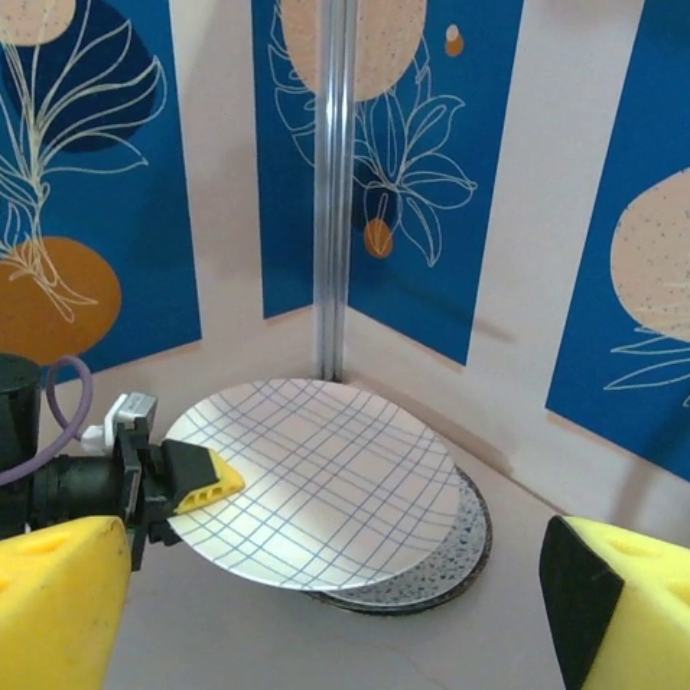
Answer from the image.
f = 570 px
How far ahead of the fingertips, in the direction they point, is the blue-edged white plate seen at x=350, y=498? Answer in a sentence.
Projected onto the approach axis, the distance from the fingertips to the blue-edged white plate seen at x=350, y=498 comes to 29.5 centimetres.
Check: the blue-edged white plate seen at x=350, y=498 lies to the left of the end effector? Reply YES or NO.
NO
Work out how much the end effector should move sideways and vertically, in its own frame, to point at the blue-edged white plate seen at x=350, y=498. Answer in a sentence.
In the gripper's frame, pointing the fingers straight at the blue-edged white plate seen at x=350, y=498 calls for a shift of 1.3 centimetres right and 25.6 centimetres down.
